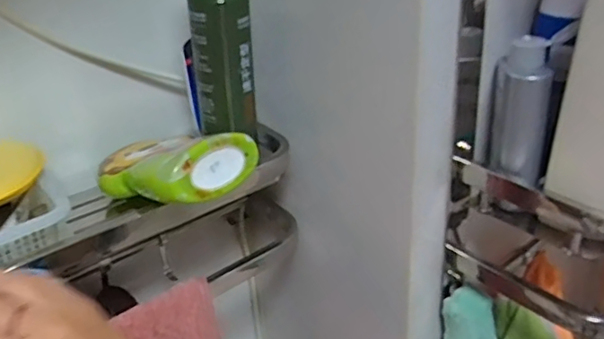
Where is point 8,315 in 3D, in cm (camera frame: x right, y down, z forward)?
(-16.6, 8.2, 30.4)

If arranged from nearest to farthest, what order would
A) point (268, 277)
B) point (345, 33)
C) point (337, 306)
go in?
point (345, 33), point (337, 306), point (268, 277)

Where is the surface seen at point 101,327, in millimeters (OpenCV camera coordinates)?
(-123, 97, 334)

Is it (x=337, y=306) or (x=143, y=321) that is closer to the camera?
(x=143, y=321)

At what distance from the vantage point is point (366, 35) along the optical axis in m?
0.456

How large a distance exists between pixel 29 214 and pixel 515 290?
40.4 centimetres

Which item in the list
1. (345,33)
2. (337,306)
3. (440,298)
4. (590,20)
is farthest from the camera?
(337,306)

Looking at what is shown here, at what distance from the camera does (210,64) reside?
0.454 metres

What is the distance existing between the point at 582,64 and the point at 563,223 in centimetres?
12.3

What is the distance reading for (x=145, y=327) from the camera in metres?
0.452

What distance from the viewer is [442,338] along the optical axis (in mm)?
557

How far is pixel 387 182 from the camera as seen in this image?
20.52 inches

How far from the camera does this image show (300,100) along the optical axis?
55.1 centimetres

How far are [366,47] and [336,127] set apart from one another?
9.9 cm

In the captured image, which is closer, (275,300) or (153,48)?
(153,48)

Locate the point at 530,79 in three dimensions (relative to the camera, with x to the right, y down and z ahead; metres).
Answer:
(0.173, -0.068, 0.413)

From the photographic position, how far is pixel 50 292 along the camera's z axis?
327 millimetres

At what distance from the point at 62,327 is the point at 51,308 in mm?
14

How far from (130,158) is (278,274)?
284 mm

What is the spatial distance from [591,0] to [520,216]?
7.00 inches

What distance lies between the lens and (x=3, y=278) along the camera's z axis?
12.52 inches

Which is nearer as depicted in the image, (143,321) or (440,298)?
(143,321)

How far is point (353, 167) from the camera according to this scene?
1.778ft
